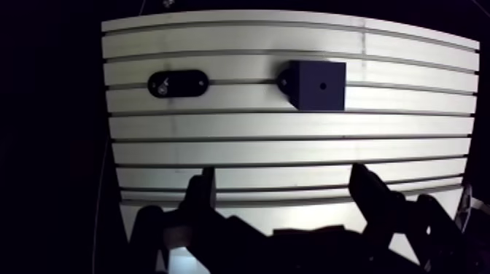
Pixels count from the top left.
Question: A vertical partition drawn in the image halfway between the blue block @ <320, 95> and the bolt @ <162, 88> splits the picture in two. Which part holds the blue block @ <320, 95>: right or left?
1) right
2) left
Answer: 1

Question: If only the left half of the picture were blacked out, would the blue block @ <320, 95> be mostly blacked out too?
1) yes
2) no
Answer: 2

